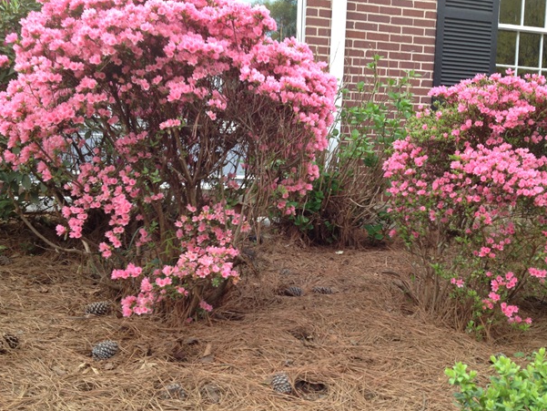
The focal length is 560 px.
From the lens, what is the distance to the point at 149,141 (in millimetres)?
2607

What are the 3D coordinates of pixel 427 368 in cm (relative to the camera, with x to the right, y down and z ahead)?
(65, 69, 233)

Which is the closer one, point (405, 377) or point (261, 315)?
point (405, 377)

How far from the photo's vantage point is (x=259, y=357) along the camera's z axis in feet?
7.81

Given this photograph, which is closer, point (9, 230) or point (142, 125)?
point (142, 125)

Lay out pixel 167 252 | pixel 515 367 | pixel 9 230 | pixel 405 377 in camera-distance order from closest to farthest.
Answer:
pixel 515 367, pixel 405 377, pixel 167 252, pixel 9 230

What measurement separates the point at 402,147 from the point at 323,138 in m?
0.51

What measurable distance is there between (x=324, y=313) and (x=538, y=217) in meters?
1.15

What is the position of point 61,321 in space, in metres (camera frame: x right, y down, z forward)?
(-1.04, 0.57, 2.75)

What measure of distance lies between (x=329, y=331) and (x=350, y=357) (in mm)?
274

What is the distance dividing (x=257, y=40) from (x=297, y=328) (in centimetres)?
137

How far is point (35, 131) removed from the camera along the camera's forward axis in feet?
8.24

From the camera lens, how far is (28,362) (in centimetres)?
229

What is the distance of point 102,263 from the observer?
3217 millimetres

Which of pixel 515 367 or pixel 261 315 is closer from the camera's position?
pixel 515 367

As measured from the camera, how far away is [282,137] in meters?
2.55

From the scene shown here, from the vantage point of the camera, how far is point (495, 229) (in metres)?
2.72

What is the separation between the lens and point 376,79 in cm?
544

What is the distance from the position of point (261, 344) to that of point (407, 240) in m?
1.04

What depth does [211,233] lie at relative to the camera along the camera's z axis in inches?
106

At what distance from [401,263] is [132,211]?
2.03 meters

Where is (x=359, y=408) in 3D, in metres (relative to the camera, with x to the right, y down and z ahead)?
(0.31, 0.73, 2.00)

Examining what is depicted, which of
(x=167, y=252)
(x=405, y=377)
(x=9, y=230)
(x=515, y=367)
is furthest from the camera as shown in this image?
(x=9, y=230)
